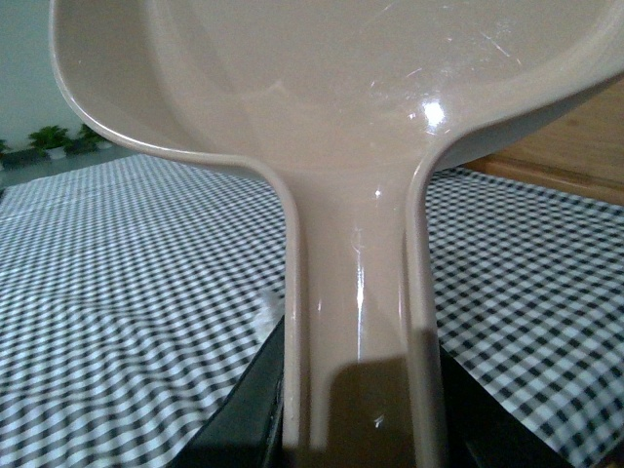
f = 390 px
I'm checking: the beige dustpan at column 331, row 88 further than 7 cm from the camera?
Yes.
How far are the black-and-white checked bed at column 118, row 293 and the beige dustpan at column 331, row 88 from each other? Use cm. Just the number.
55.1
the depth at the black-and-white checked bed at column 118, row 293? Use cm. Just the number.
59.6
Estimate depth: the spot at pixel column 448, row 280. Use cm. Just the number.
54.8
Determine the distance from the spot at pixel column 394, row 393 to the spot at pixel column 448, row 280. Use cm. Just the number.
50.7
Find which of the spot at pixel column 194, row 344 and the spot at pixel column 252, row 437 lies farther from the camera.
spot at pixel column 194, row 344
